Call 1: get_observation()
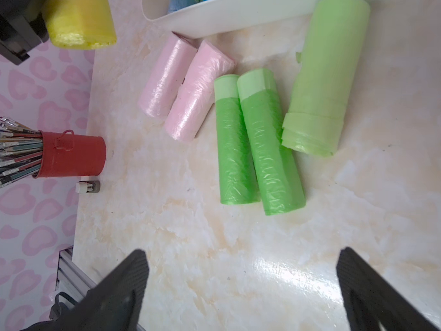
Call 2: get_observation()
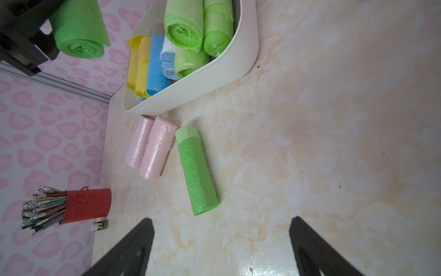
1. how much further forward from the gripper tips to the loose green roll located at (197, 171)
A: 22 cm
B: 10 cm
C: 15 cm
C
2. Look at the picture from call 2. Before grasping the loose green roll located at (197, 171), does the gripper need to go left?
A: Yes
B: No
A
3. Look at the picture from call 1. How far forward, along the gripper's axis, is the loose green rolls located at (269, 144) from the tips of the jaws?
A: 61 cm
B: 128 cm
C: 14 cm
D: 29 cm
C
